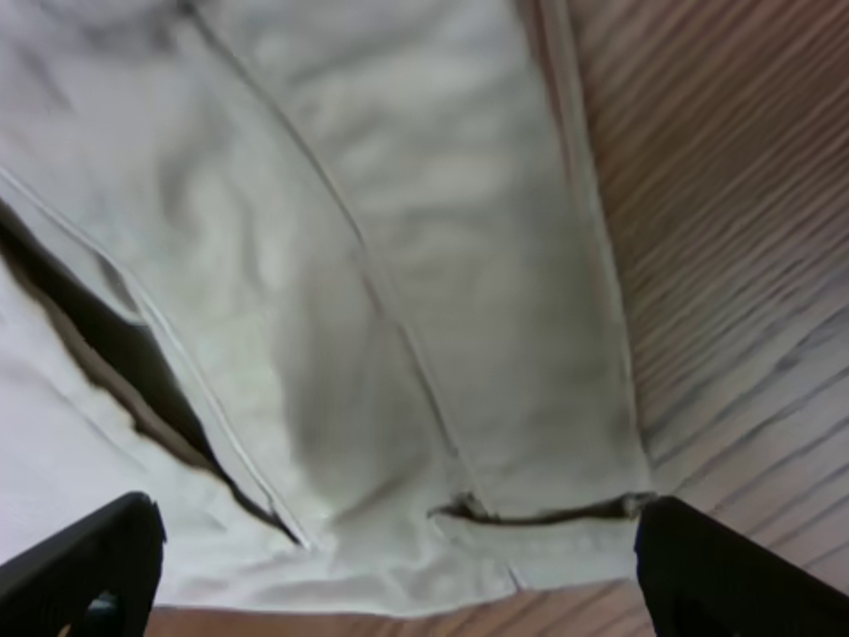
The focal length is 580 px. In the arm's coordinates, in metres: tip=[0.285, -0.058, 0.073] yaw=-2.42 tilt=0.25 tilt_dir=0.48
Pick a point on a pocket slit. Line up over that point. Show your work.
Pocket slit: at (103, 354)
Where the gripper would land: (465, 341)
Offset right in the image ~ -0.128 m
Offset up in the image ~ -0.020 m
Image right, in the arm's axes = (cos(yaw), sin(yaw)) = (cos(-2.42), sin(-2.42)) = (-0.751, -0.661)
Image up, in the arm's axes = (-sin(yaw), cos(yaw)) = (0.661, -0.751)
Move = offset right * image right + offset up * image up = -0.128 * (-0.751, -0.661) + (-0.020) * (0.661, -0.751) = (0.083, 0.100) m
New position = tip + move = (0.285, -0.058) + (0.083, 0.100) = (0.368, 0.042) m
Distance to move = sqrt(0.083**2 + 0.100**2) = 0.130 m
Lined up already (within 0.02 m)? 0.130 >= 0.02, so no
